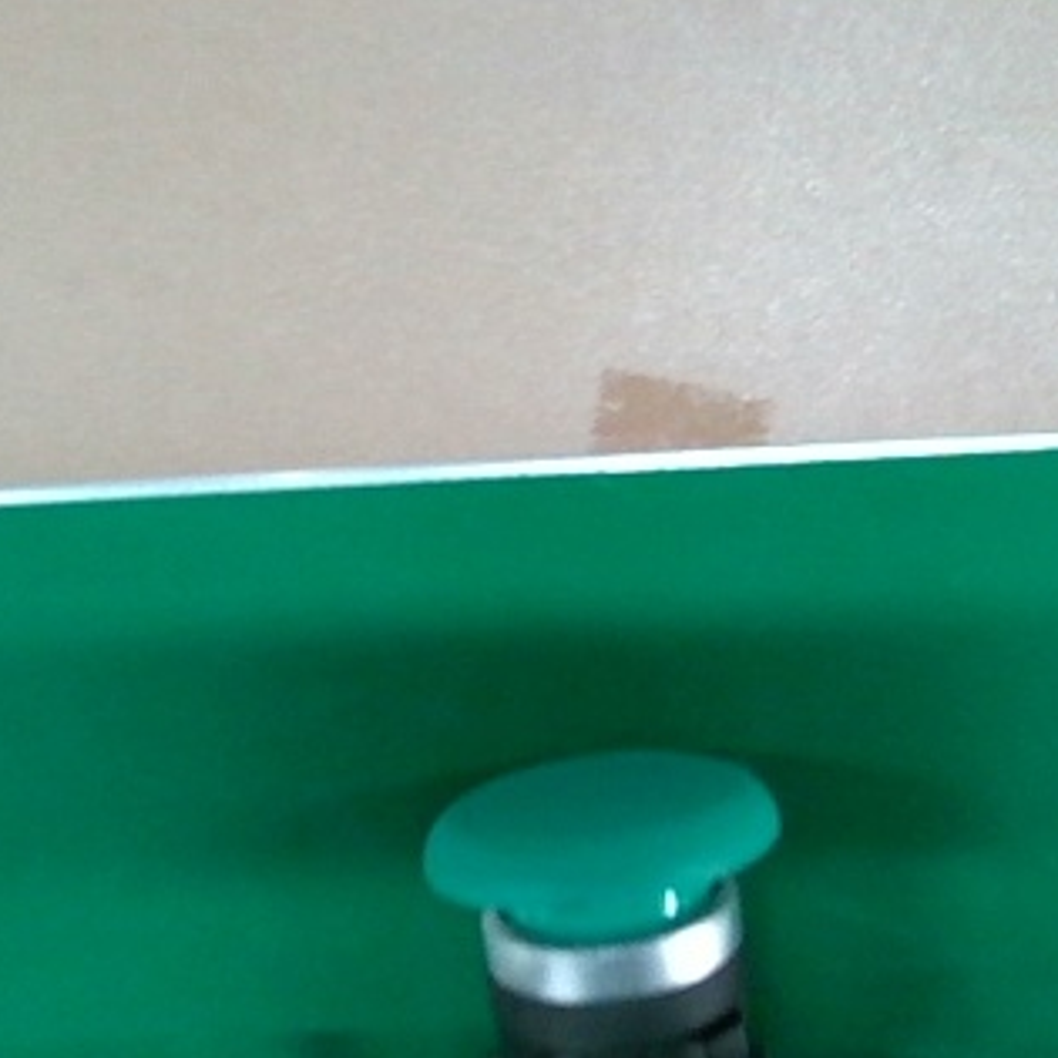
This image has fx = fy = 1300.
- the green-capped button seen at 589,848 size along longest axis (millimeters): 41
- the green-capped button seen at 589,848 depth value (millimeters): 145
